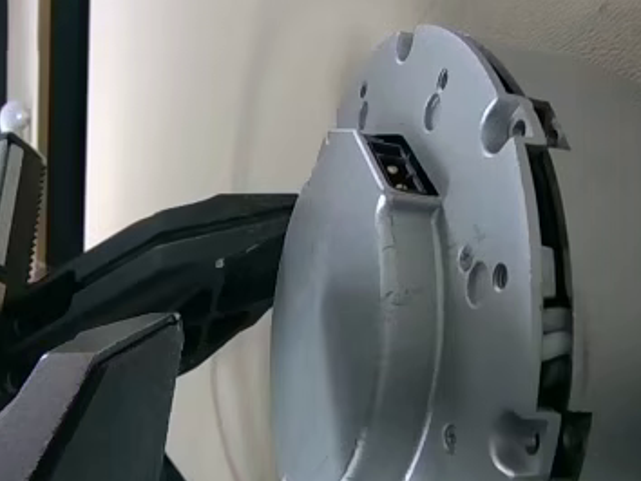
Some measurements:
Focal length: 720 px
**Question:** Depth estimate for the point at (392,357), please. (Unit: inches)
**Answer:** 3.6

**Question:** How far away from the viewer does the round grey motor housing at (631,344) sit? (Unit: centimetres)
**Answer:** 7.8

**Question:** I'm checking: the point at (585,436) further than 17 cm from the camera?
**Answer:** no

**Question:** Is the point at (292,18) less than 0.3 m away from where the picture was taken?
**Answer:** yes

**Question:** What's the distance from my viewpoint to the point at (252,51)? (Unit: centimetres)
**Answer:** 24.4

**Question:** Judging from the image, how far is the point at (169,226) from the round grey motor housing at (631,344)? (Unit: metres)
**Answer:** 0.097

